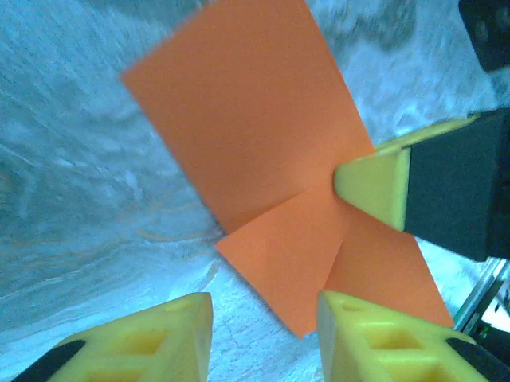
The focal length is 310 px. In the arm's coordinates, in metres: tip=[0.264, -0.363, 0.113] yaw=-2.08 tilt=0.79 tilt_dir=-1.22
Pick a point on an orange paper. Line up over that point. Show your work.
Orange paper: at (284, 251)
Spot straight below the gripper: (167, 272)
Error right in the image ~ 0.056 m
Error up in the image ~ 0.012 m
Image right, in the arm's axes = (cos(yaw), sin(yaw)) = (cos(-2.08), sin(-2.08)) = (-0.487, -0.873)
Image up, in the arm's axes = (-sin(yaw), cos(yaw)) = (0.873, -0.487)
Move = error right * image right + error up * image up = 0.056 * (-0.487, -0.873) + 0.012 * (0.873, -0.487) = (-0.017, -0.055) m
Target = tip + move = (0.264, -0.363) + (-0.017, -0.055) = (0.247, -0.418) m
Distance to move = sqrt((-0.017)**2 + (-0.055)**2) = 0.058 m
Already lined up (within 0.02 m)? 0.058 >= 0.02, so no
